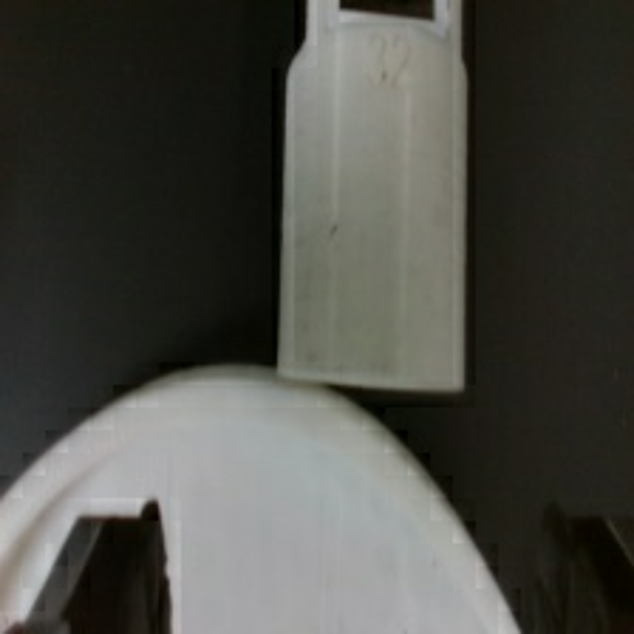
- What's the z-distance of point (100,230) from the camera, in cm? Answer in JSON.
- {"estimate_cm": 12.8}
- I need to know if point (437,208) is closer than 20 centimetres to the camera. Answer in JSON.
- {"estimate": true}
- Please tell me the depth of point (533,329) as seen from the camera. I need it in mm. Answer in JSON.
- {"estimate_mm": 130}
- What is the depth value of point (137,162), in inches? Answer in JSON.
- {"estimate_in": 5.0}
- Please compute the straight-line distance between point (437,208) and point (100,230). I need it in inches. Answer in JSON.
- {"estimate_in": 3.7}
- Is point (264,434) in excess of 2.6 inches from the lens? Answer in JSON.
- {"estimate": true}
